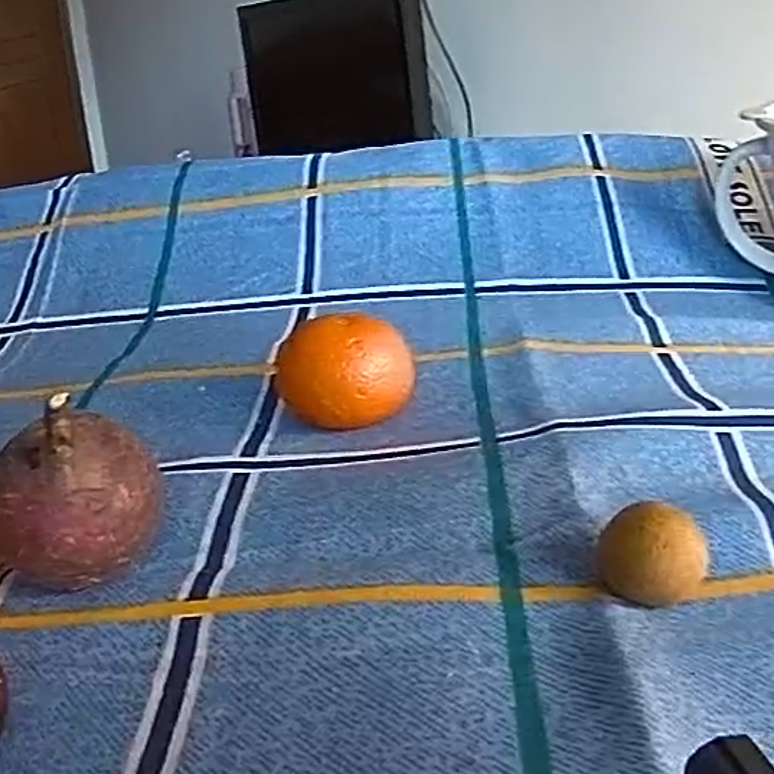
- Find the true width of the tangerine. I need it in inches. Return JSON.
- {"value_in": 1.9}
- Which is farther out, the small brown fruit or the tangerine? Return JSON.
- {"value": "tangerine"}
